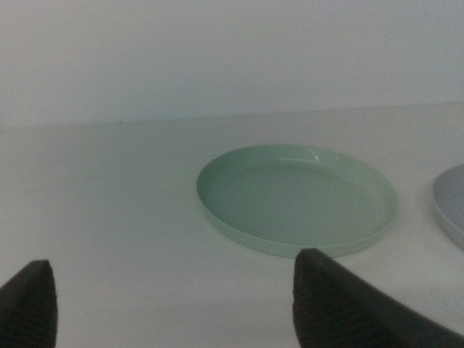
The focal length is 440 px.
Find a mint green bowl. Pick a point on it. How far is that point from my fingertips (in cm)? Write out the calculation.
Where the fingertips would meet: at (181, 281), depth ≈ 11.9 cm
Mint green bowl: at (293, 197), depth ≈ 43.6 cm
Forward = object depth - fingertip depth = 43.6 - 11.9 = 31.7 cm
Right of the fingertips ≈ 12.1 cm
Down from the fingertips ≈ -0.7 cm
Total distance = sqrt(forward^2 + right^2 + down^2) = sqrt(31.7^2 + 12.1^2 + (-0.7)^2) = 33.9 cm
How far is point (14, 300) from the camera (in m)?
0.092
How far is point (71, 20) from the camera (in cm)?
55.9
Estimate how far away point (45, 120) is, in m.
0.627
